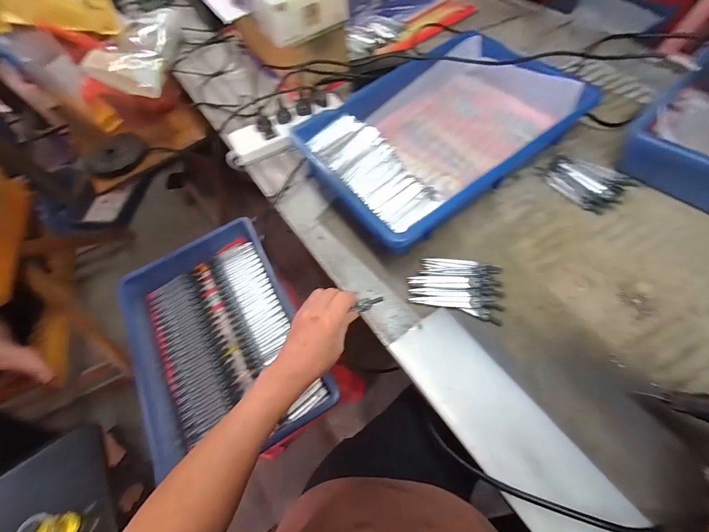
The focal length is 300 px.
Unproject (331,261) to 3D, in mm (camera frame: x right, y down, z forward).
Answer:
(-35, -6, 463)

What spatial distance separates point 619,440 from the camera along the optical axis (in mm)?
317

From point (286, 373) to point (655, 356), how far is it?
16.61 inches

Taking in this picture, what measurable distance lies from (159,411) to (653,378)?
69.6 cm

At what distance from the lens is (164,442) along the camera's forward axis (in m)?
0.472

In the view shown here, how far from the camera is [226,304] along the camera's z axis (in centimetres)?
62.2

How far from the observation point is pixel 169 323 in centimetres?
60.5

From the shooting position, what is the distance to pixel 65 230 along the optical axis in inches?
49.63

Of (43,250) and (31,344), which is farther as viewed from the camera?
(43,250)

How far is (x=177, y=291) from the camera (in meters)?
0.628

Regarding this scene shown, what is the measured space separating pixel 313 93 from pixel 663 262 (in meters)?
0.630

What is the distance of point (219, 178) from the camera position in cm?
98.7

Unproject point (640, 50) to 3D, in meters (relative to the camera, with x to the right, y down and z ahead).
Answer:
(0.519, -0.392, 0.547)

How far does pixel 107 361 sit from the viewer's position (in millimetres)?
1048

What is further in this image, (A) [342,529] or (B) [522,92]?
(B) [522,92]

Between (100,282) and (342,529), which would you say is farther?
(100,282)

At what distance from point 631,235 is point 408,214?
0.321m

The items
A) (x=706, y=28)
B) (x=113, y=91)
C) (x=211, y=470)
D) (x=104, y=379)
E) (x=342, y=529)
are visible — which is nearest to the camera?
(x=211, y=470)

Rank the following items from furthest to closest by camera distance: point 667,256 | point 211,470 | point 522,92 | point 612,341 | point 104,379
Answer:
point 104,379, point 522,92, point 667,256, point 612,341, point 211,470

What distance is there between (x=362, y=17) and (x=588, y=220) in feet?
2.396

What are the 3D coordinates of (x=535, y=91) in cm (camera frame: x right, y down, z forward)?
(31.9, -30.6, 52.9)

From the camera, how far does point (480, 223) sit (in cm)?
47.3

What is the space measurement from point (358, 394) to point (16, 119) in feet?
6.143
